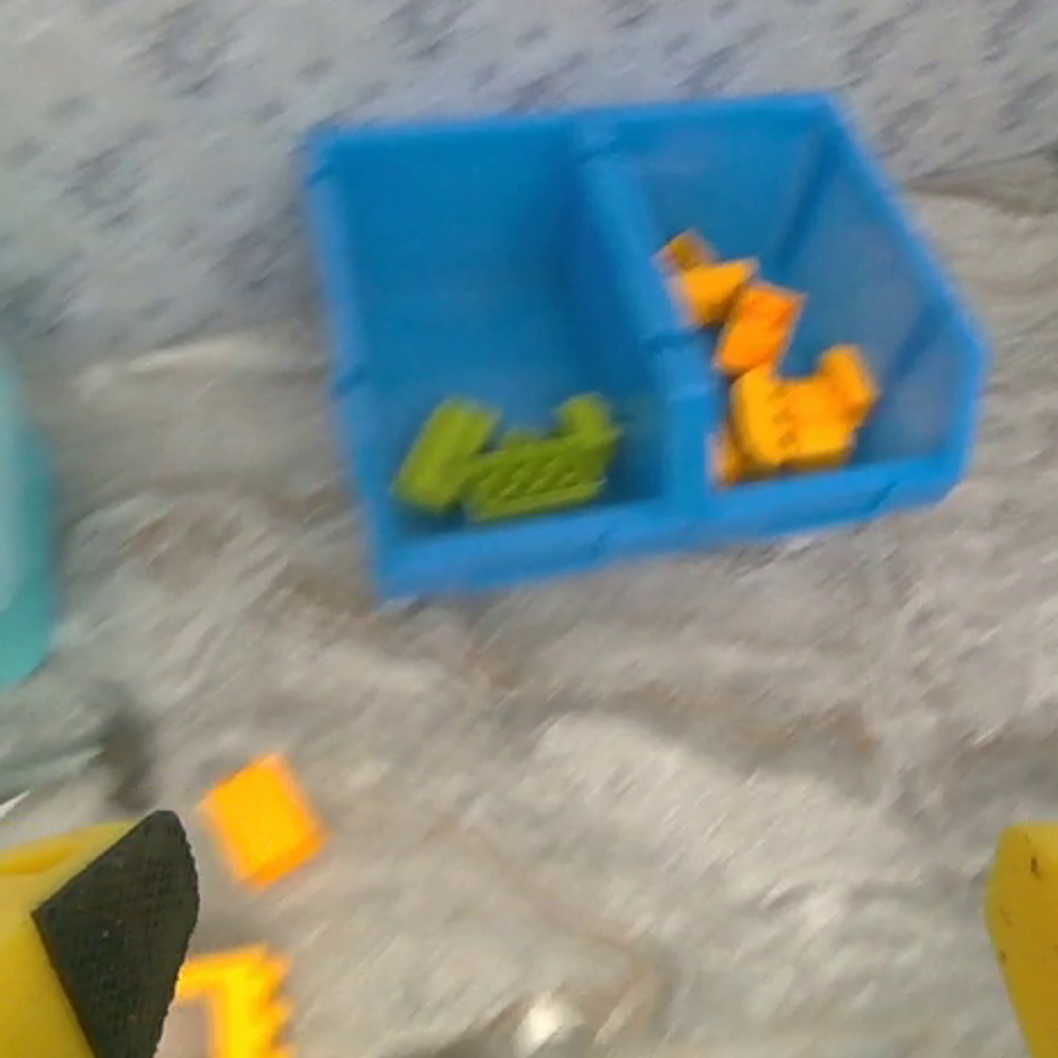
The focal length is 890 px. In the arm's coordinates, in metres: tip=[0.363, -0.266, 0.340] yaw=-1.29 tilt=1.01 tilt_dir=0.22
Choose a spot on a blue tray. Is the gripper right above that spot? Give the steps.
Blue tray: pixel (511, 552)
Going straight down, the gripper lands at: (504, 1040)
Gap right in the picture ≈ -0.007 m
Gap up in the picture ≈ 0.198 m
Picture right, in the arm's axes = (cos(yaw), sin(yaw)) = (cos(-1.29), sin(-1.29)) = (0.277, -0.961)
Picture up, in the arm's axes = (-sin(yaw), cos(yaw)) = (0.961, 0.277)
Move = gap right × picture right + gap up × picture up = -0.007 × (0.277, -0.961) + 0.198 × (0.961, 0.277) = (0.188, 0.062) m
New position = tip + move = (0.363, -0.266) + (0.188, 0.062) = (0.551, -0.204) m
Length of the move = √(0.188² + 0.062²) = 0.198 m
Lined up (within 0.02 m)? 0.198 ≥ 0.02, so no
